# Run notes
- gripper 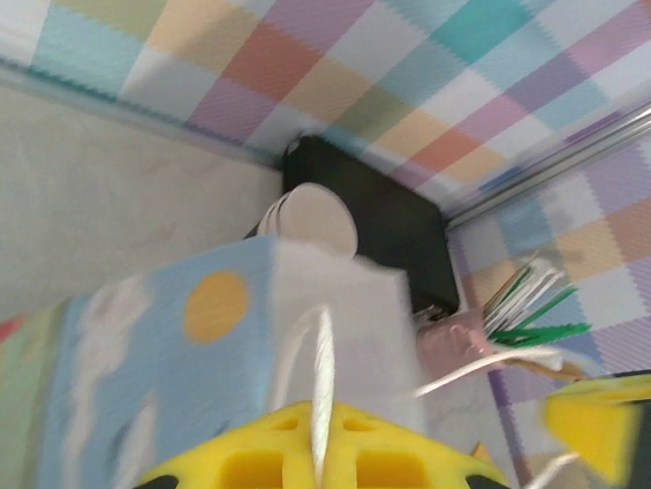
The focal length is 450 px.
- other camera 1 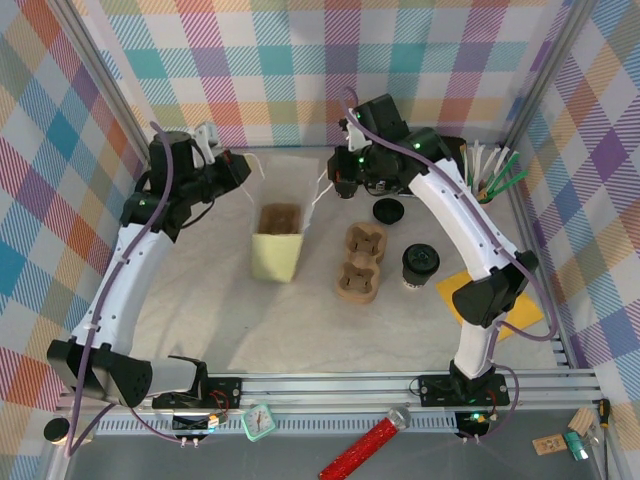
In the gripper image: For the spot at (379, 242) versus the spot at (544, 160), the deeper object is the spot at (544, 160).
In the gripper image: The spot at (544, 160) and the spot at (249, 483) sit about 88.4 cm from each other.
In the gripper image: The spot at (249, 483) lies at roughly 7.1 cm from the camera.
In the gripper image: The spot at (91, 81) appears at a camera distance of 49.8 cm.
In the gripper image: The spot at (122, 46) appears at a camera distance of 46.8 cm.
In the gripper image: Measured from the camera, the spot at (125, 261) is 44.0 cm away.
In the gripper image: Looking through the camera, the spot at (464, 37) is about 54.5 cm away.
